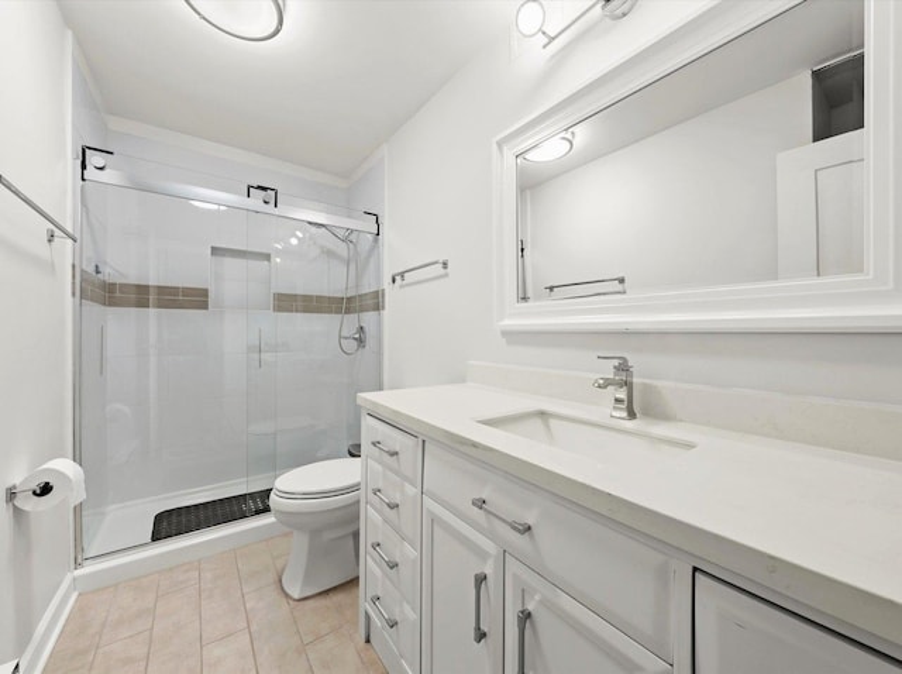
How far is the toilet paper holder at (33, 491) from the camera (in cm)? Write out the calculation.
Edge pixels: (5, 496), (53, 486)
Actual size ≈ 15.0 cm
Apparent size = √((53 - 5)² + (496 - 486)²) = 49 px
Focal length ≈ 370 px
Distance = focal length × actual size / apparent size = 370 × 15.0 / 49 = 113.3 cm
